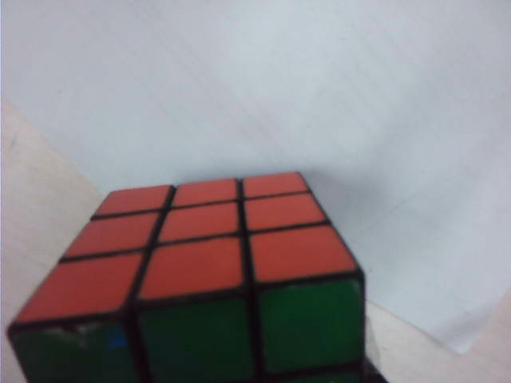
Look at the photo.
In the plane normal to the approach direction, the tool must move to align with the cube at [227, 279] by 0.00 meters to the right and 0.03 meters up.
